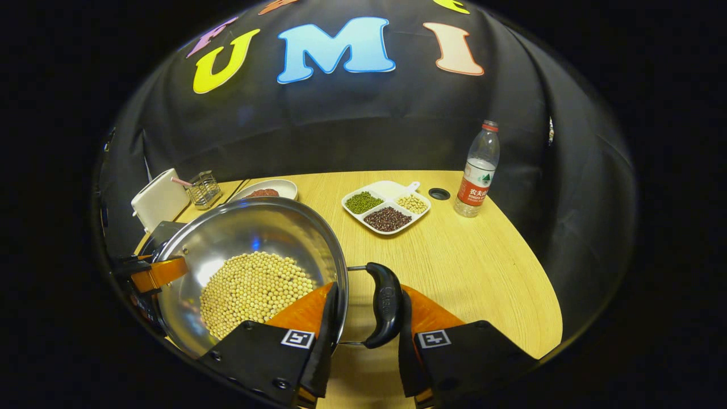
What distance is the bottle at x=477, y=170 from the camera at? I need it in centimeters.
It's about 29 centimeters away.
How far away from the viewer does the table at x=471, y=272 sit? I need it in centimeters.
It's roughly 24 centimeters from the lens.
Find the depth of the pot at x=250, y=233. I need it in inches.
I'd estimate 9 inches.
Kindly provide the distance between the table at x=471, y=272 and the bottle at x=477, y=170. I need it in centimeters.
~21 centimeters
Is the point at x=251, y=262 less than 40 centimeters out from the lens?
Yes.
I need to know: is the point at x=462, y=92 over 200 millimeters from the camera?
Yes.
